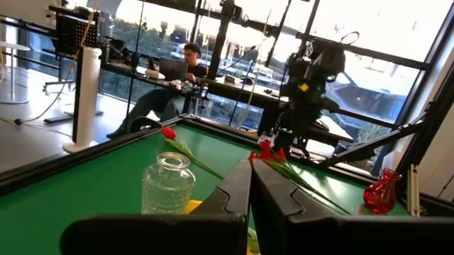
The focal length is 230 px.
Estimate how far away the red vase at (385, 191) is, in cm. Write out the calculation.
True size: about 6.4 cm
Endpoints: (371, 184), (394, 196)
Apparent size = sqrt((394 - 371)^2 + (196 - 184)^2) = 26 px
Distance from the camera = focal length * true size / apparent size = 230 * 6.4 / 26 = 56.6 cm
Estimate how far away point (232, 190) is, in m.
0.071
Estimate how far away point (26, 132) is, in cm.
236.6
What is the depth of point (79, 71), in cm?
201.8
